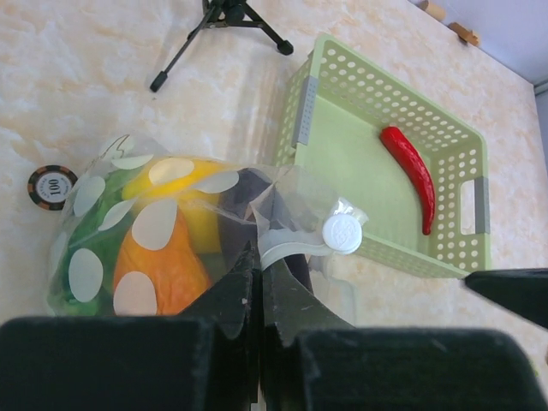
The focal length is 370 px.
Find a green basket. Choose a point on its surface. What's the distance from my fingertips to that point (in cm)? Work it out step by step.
Where the fingertips would meet: pixel (260, 254), depth ~ 14.9 cm
Green basket: pixel (348, 100), depth ~ 48.1 cm
Forward = object depth - fingertip depth = 48.1 - 14.9 = 33.2 cm
Right of the fingertips ~ 11.6 cm
Down from the fingertips ~ -15.6 cm
Straight-line distance = sqrt(forward**2 + right**2 + down**2) = sqrt(33.2**2 + 11.6**2 + (-15.6)**2) = 38.5 cm
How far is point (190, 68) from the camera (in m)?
0.41
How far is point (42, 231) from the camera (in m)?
0.30
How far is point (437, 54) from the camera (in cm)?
66.4
